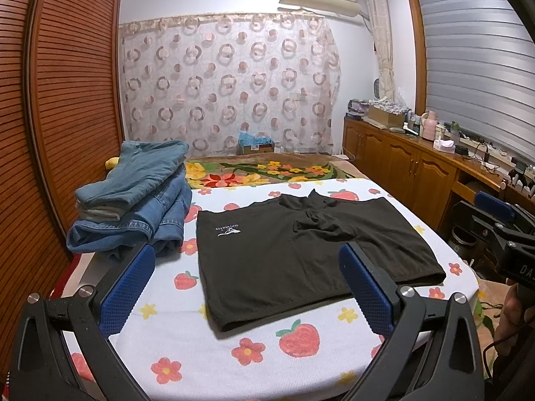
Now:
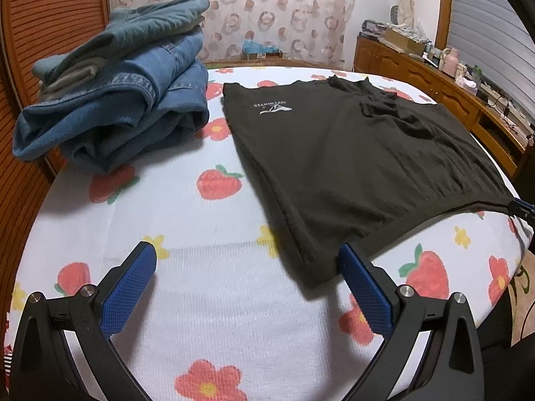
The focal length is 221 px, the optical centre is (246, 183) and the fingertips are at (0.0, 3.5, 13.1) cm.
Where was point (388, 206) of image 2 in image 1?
[278, 297]
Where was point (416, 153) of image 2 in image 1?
[323, 258]
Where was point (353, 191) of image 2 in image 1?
[258, 289]
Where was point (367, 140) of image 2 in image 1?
[286, 252]
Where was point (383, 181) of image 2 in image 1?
[284, 282]
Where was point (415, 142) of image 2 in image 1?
[331, 246]
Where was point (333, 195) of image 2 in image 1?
[243, 291]
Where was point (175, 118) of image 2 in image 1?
[163, 242]
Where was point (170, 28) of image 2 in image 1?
[159, 183]
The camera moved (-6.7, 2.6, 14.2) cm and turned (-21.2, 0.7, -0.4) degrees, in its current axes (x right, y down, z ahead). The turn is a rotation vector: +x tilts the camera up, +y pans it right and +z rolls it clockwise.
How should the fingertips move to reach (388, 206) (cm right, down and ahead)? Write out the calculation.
In image 1: (278, 297)
Lens distortion: too large to triangulate
Estimated depth: about 13.5 cm
Right of the camera: about 10.3 cm
Down from the camera: about 1.6 cm
From the fingertips = (right, down, depth) - fingertips = (10.3, 1.6, 13.5) - (0.0, 3.5, 13.1) = (10.3, -1.9, 0.4) cm
Between the fingers? no
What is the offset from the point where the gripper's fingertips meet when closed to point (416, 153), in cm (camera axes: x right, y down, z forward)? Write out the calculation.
In image 1: (323, 258)
Lens distortion: too large to triangulate
Estimated depth: about 17.7 cm
Right of the camera: about 17.6 cm
Down from the camera: about -3.1 cm
From the fingertips = (right, down, depth) - fingertips = (17.6, -3.1, 17.7) - (0.0, 3.5, 13.1) = (17.6, -6.6, 4.6) cm
Between the fingers? no
